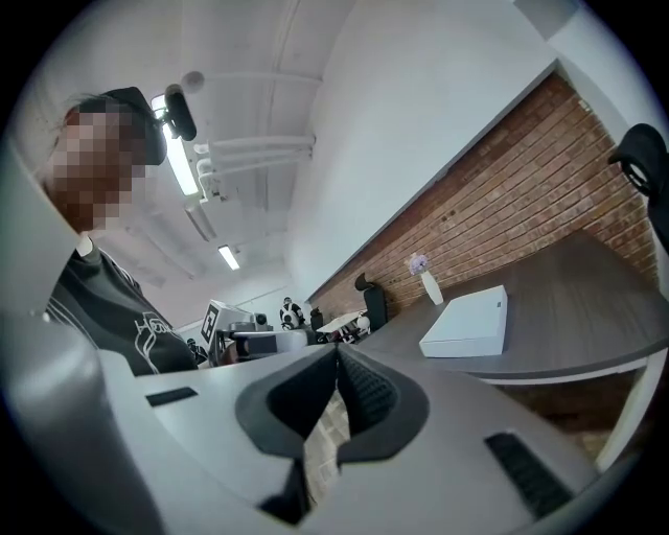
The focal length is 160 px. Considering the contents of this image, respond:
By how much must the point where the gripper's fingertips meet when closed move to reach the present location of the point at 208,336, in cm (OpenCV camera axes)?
(-17.8, 5.0, 7.6)

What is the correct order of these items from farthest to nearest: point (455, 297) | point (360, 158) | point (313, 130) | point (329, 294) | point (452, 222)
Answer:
point (329, 294)
point (313, 130)
point (360, 158)
point (452, 222)
point (455, 297)

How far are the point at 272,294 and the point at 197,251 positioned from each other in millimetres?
2477

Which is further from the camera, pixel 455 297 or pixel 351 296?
pixel 351 296

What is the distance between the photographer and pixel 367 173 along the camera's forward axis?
1222mm

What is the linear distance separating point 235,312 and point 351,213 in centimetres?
153.7

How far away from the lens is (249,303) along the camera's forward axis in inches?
175.78

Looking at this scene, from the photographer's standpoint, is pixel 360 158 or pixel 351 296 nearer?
pixel 360 158

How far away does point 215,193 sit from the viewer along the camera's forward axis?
1731mm

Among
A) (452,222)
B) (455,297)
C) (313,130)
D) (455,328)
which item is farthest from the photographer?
(313,130)

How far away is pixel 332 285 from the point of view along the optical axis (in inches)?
113.16

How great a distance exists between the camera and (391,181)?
3.474 feet

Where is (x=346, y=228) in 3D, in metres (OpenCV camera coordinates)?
(0.123, -0.429, 1.744)

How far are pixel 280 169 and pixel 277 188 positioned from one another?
0.409 m

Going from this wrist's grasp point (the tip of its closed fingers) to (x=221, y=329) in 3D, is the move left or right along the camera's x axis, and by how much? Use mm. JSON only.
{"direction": "left", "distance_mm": 151}

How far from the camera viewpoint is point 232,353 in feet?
0.602

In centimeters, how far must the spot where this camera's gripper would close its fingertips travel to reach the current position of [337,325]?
203.8

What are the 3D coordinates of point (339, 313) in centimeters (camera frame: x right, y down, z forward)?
(7.2, 95.0, 307.2)

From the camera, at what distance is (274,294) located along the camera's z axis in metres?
4.773

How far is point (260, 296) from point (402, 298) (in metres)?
4.373

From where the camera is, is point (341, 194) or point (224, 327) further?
point (341, 194)

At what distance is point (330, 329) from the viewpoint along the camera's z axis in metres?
2.014

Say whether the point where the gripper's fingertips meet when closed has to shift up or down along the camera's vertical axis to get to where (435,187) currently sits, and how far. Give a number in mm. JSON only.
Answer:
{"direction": "up", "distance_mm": 598}

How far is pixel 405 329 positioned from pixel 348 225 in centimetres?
123.3

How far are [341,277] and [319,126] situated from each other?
82.68 inches

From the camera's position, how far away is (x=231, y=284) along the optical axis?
4.455 meters

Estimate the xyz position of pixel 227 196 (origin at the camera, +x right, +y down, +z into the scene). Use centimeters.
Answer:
(-150.1, -96.6, 184.0)
